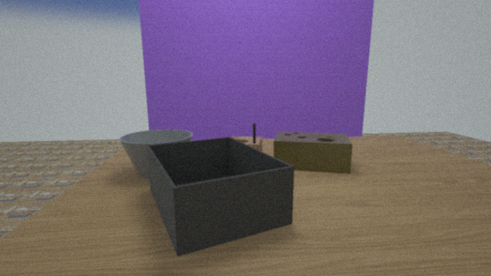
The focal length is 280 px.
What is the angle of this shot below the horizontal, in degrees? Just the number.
12

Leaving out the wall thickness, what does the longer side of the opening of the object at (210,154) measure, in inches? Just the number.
7.7

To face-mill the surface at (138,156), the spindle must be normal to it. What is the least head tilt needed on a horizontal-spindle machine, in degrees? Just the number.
21

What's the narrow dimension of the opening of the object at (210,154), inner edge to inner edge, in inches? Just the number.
5.7

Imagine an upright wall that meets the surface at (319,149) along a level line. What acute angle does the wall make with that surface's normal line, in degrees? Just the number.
90

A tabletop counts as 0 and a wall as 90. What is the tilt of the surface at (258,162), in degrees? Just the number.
90

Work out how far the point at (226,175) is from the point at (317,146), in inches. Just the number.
7.5

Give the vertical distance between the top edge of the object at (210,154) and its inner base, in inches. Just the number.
3.0

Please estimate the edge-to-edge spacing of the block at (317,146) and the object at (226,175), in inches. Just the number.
3.8

